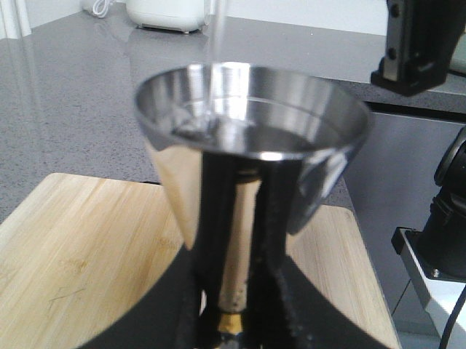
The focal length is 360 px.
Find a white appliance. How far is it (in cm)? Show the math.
Location: (185, 16)
Opposite edges: (129, 16), (209, 16)
Span in the image = 209 - 129 = 80 px
True span: about 21.2 cm
Depth = focal length * true span / span in the image = 360 * 21.2 / 80 = 95.4 cm
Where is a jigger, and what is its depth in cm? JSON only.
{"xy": [226, 167], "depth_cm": 5.7}
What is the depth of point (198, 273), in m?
0.079
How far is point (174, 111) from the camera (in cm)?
8.9
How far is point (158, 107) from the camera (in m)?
0.086
